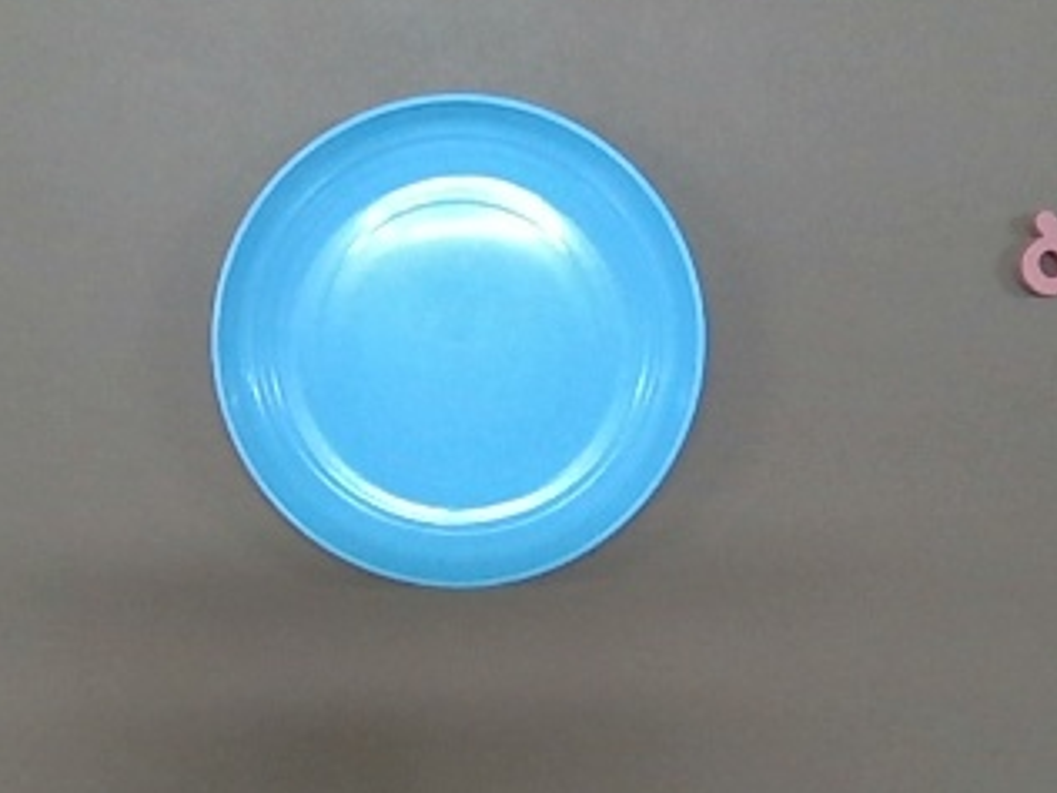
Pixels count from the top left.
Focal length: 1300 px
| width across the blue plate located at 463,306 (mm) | 196 |
